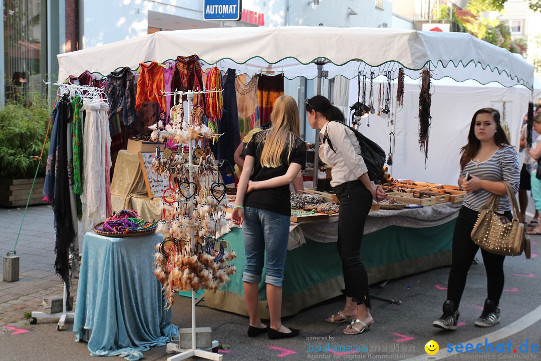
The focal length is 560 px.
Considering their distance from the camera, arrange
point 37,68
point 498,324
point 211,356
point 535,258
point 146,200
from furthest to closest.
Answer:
point 37,68 > point 535,258 > point 146,200 > point 498,324 > point 211,356

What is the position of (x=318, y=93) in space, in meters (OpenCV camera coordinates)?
(0.55, -1.00, 6.42)

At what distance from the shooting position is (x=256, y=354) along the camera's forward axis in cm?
405

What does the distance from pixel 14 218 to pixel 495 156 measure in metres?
7.13

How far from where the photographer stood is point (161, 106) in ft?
19.3

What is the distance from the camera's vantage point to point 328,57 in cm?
475

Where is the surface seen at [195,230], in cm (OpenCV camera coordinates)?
(-52, 35, 391)

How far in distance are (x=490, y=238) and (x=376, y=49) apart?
175 cm

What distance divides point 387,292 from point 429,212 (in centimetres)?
107

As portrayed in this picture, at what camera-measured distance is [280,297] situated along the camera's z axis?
4.27 m

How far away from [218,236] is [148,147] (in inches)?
65.3

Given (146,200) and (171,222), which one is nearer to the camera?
(171,222)

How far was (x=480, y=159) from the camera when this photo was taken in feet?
14.9

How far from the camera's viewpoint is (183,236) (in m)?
3.85

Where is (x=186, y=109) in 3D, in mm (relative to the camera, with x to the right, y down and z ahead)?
(-1101, -931, 7348)

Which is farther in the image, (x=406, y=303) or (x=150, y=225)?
(x=406, y=303)

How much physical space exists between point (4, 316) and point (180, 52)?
2753 millimetres

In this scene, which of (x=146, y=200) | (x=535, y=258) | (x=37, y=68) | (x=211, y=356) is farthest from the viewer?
(x=37, y=68)

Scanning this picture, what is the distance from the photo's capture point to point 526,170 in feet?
30.1

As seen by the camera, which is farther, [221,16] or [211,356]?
[221,16]

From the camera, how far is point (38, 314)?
14.9 feet

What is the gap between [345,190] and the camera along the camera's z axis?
4469 millimetres

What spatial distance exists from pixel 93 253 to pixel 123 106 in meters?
2.52
